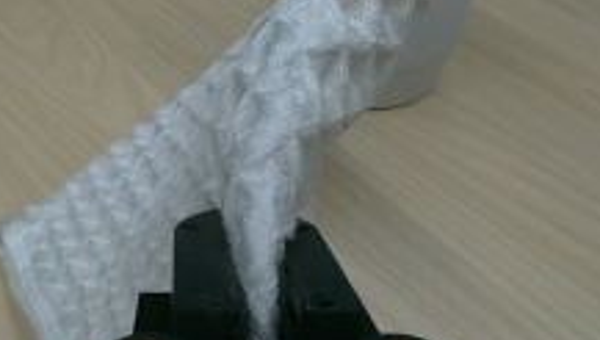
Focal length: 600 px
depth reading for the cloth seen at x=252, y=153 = 0.098 metres
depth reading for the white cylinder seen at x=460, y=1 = 0.275 metres
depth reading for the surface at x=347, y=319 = 0.079 metres
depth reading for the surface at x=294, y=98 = 0.105 metres
